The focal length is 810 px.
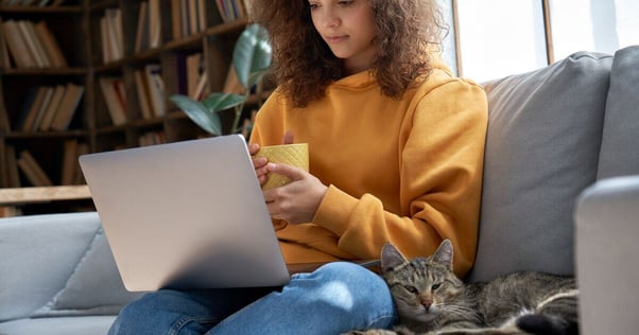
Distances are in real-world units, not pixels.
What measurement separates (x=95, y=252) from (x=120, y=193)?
1.04 meters

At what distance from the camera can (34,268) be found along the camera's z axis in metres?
2.34

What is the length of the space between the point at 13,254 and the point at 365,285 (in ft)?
4.48

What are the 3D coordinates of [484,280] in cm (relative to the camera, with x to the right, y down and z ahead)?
(32, 22, 158)

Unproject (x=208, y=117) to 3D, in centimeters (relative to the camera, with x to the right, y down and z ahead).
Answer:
(-51, -23, 372)

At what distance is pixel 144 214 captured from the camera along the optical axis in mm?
1355

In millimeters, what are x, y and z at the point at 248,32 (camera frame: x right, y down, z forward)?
(-329, -631, 3773)

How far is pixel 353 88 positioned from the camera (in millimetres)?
1841

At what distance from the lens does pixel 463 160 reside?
63.4 inches

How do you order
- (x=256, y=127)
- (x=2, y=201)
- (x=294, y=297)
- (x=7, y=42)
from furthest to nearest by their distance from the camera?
(x=7, y=42), (x=2, y=201), (x=256, y=127), (x=294, y=297)

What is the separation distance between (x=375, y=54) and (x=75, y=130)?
391 centimetres

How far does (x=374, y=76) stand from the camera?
179 centimetres

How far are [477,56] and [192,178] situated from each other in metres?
1.95

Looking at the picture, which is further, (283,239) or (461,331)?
(283,239)

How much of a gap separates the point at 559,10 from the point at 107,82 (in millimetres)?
3463

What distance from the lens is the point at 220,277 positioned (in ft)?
4.52

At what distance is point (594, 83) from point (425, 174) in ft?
1.20

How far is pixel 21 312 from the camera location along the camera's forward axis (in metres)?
2.29

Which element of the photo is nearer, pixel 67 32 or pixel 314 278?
pixel 314 278

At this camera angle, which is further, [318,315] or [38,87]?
[38,87]

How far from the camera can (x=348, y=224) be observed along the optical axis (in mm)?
1562

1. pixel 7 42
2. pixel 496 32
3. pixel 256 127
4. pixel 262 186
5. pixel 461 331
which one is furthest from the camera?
pixel 7 42

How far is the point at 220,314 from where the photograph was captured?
1486 mm
